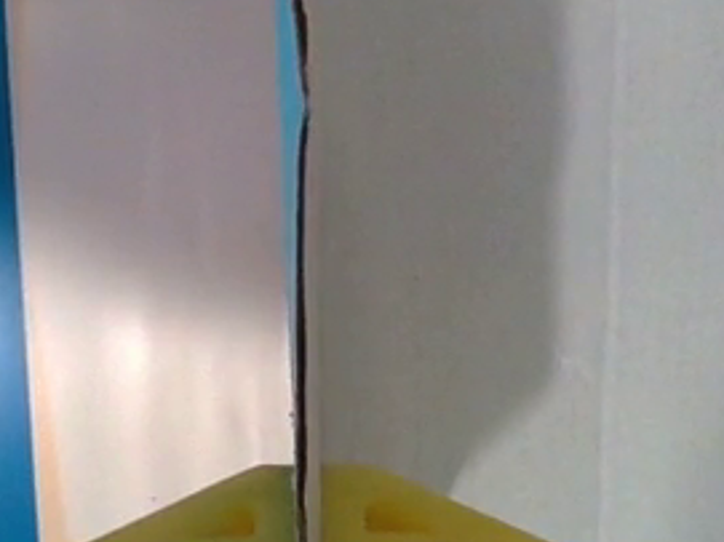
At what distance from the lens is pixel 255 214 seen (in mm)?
460

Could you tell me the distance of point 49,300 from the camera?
43.8 centimetres

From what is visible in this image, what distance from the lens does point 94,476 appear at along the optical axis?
46.9cm

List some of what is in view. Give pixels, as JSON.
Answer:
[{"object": "paper box", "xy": [645, 28]}]

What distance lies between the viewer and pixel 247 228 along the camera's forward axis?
0.461 meters

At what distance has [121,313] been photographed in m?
0.451

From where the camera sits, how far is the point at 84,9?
407mm

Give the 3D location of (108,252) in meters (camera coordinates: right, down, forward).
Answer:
(-0.107, -0.008, 0.441)

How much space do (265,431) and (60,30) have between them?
8.04 inches

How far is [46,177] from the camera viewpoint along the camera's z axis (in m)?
0.422

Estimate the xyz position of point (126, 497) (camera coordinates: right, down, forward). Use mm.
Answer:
(-105, 100, 478)

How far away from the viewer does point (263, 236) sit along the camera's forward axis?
1.523ft
